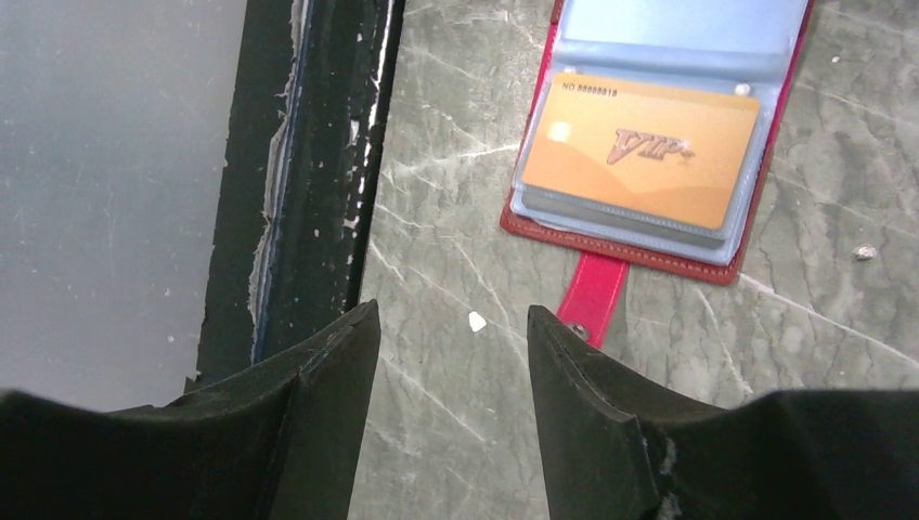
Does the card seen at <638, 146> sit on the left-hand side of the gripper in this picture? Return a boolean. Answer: false
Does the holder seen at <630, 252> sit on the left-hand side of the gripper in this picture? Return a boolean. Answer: false
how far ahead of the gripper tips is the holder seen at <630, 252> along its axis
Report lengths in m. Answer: 0.053
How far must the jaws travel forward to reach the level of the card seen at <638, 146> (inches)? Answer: 3.3
